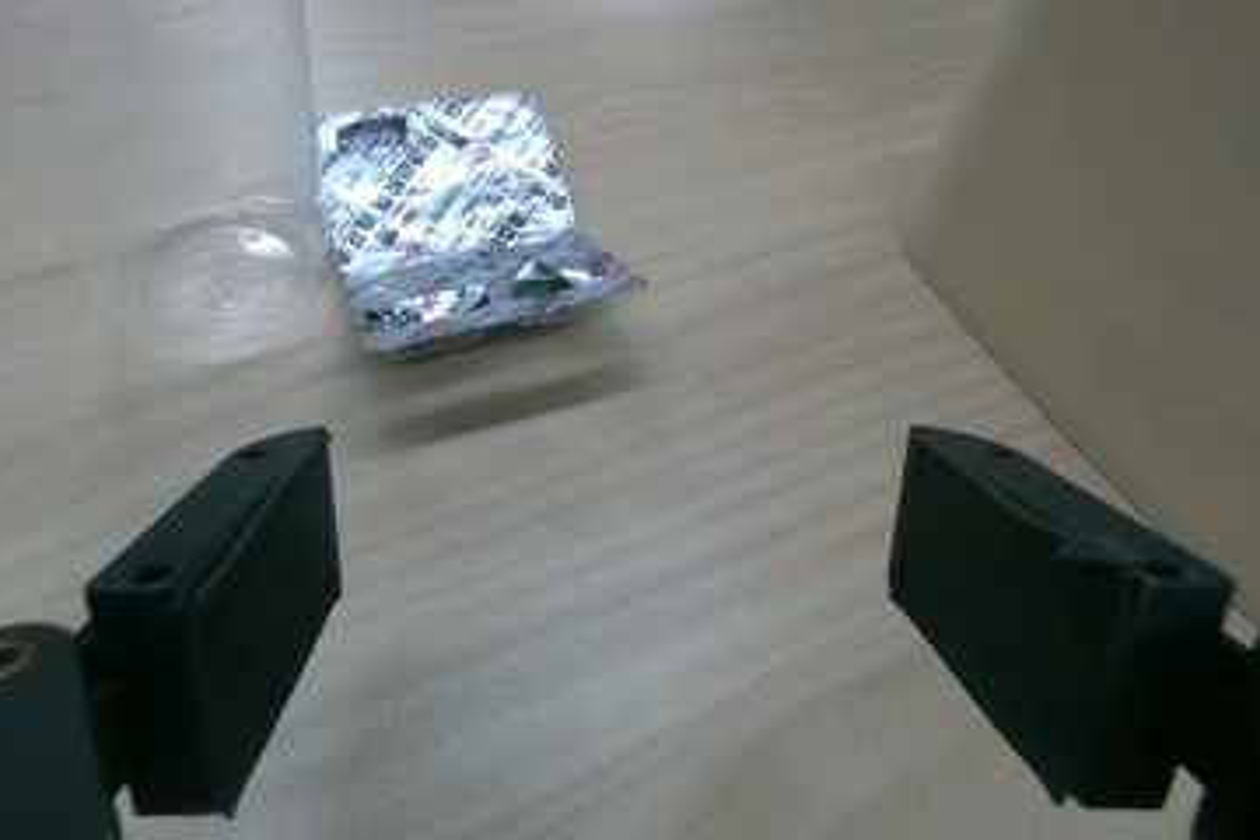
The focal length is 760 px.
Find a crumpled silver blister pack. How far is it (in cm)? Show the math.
Location: (467, 218)
Edges: (333, 245), (565, 188)
Size in pixels = √((565 - 333)² + (245 - 188)²) = 239 px
Real size ≈ 5.5 cm
Depth = focal length × real size / size in pixels = 760 × 5.5 / 239 = 17.5 cm
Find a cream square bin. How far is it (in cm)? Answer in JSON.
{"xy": [1132, 225], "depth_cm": 13.8}
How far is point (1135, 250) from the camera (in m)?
0.139
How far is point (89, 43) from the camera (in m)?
0.100
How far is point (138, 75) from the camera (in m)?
0.106
